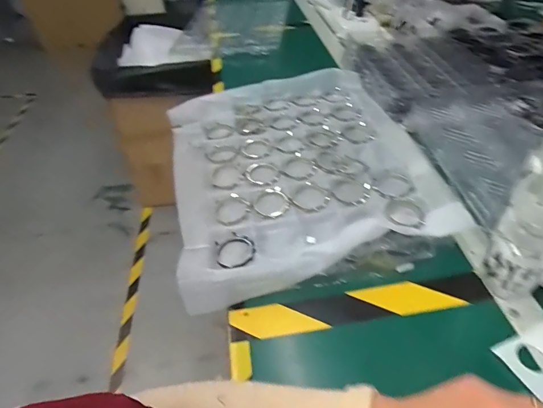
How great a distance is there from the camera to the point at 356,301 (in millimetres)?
453

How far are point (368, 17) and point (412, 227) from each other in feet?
2.697

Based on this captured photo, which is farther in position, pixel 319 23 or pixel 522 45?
pixel 319 23

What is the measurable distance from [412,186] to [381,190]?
4.3 cm

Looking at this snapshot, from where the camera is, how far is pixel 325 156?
0.599 metres

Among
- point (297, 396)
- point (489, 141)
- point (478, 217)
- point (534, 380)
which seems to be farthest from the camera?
point (489, 141)

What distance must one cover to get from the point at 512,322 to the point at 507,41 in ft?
2.378

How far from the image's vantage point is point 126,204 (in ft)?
6.286

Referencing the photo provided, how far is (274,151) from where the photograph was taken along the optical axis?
2.083 feet

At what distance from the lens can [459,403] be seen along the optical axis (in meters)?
0.255

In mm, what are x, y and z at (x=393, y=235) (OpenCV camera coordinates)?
(153, 40, 480)

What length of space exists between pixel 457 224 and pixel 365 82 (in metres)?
0.408

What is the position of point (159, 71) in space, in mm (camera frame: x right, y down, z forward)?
(-400, -470, 1353)

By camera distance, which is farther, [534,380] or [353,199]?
[353,199]

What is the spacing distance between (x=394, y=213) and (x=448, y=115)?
25.6 centimetres

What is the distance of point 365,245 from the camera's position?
0.470 m

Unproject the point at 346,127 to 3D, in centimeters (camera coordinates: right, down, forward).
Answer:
(13.0, -13.3, 66.1)

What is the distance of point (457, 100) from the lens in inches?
26.32

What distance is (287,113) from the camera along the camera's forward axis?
0.713m

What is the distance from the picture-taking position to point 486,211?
481mm

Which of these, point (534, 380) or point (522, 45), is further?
point (522, 45)

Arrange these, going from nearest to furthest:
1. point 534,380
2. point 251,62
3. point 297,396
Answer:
point 297,396 < point 534,380 < point 251,62

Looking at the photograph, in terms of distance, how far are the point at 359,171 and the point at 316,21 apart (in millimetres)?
809
